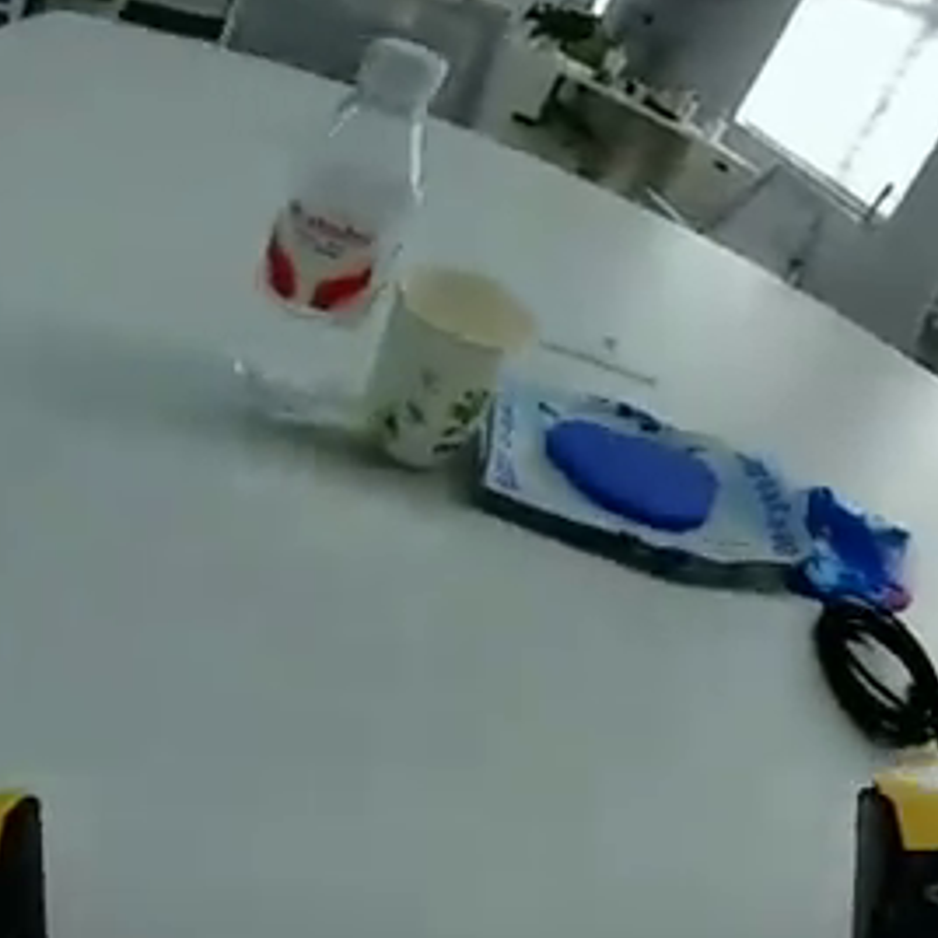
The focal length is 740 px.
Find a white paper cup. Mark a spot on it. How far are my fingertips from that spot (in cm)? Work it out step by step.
Where the fingertips would meet: at (438, 763), depth ≈ 12.4 cm
White paper cup: at (453, 320), depth ≈ 32.0 cm
Ahead = object depth - fingertip depth = 32.0 - 12.4 = 19.6 cm
Right of the fingertips ≈ 0.3 cm
Down from the fingertips ≈ -12.0 cm
Distance = √(ahead² + right² + down²) = √(19.6² + 0.3² + (-12.0)²) = 23.0 cm
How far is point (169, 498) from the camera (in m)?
0.277
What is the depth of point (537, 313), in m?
0.559
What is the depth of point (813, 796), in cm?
29.5
